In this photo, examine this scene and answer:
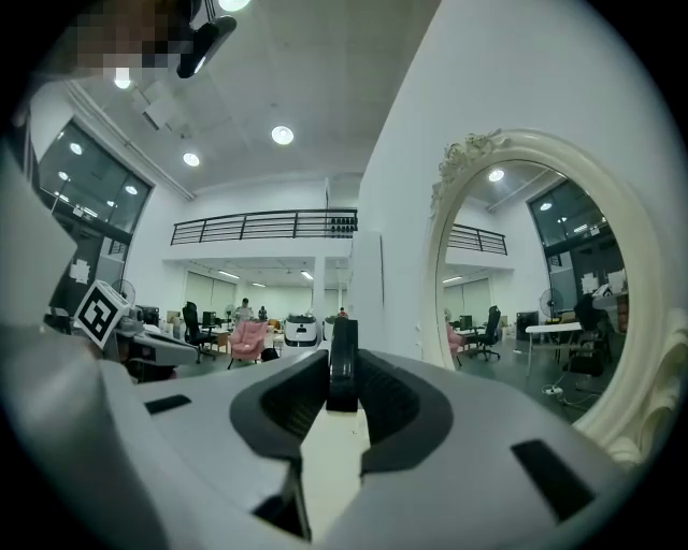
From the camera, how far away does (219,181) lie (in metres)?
4.13

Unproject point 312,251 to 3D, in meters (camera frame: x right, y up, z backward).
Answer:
(-0.727, 0.473, -3.658)

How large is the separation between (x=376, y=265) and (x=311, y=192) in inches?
159.77

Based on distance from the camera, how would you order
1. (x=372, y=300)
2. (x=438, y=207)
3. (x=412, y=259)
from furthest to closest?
(x=372, y=300) → (x=412, y=259) → (x=438, y=207)

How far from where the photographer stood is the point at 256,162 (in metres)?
4.10

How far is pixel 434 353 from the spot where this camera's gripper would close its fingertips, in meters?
0.46

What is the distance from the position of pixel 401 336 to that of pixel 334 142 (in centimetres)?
528.4

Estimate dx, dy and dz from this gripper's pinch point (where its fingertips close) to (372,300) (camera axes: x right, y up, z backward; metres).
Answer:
(0.237, -0.171, -1.173)

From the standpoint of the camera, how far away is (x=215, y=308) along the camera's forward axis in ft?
19.90

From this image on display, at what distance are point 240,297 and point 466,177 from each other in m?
8.38

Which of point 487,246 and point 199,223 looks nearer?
point 487,246

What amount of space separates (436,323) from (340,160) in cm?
509.3

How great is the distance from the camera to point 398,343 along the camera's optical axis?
0.86 meters

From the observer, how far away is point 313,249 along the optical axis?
3.67 meters

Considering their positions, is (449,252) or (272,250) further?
(272,250)

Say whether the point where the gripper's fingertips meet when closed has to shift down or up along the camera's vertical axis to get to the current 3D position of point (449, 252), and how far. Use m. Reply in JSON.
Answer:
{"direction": "up", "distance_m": 0.111}

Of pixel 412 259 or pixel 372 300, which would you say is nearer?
pixel 412 259

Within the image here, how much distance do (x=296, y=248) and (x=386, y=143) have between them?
299.1cm

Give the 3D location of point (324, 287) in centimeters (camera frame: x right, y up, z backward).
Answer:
(-42.9, -32.3, -346.5)

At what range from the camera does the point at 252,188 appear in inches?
174.25

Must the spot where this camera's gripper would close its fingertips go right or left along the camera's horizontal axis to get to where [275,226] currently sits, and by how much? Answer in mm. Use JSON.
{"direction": "left", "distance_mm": 1771}

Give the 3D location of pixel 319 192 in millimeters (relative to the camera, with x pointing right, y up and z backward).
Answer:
(-712, 2354, -4469)

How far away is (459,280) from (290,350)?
2.62 metres

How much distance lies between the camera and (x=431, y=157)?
51.8 centimetres

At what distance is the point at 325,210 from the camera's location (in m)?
4.01

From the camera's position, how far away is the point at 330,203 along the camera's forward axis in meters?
5.23

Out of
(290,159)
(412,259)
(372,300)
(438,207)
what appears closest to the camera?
(438,207)
